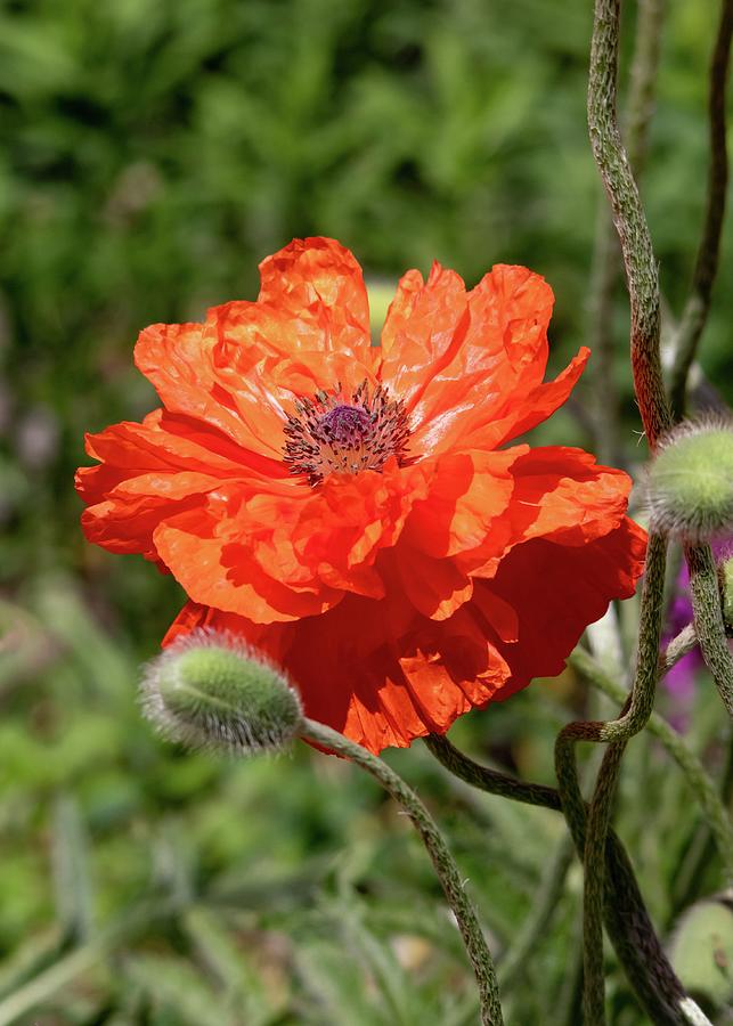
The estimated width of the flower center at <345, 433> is 2.6cm.
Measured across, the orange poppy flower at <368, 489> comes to 10.0cm.
